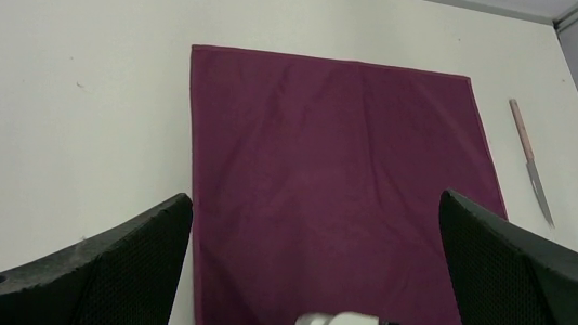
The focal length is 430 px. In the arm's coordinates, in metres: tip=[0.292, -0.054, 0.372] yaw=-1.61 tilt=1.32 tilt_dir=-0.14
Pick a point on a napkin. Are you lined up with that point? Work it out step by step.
Napkin: at (331, 170)
Going straight down, the gripper lands at: (189, 286)
Error right in the image ≈ 0.171 m
Error up in the image ≈ 0.156 m
Image right, in the arm's axes = (cos(yaw), sin(yaw)) = (cos(-1.61), sin(-1.61)) = (-0.039, -0.999)
Image up, in the arm's axes = (-sin(yaw), cos(yaw)) = (0.999, -0.039)
Move = error right × image right + error up × image up = 0.171 × (-0.039, -0.999) + 0.156 × (0.999, -0.039) = (0.149, -0.177) m
Goal = tip + move = (0.292, -0.054) + (0.149, -0.177) = (0.441, -0.231) m
Distance to move = √(0.149² + (-0.177)²) = 0.231 m
Lined up (within 0.02 m)? 0.231 ≥ 0.02, so no
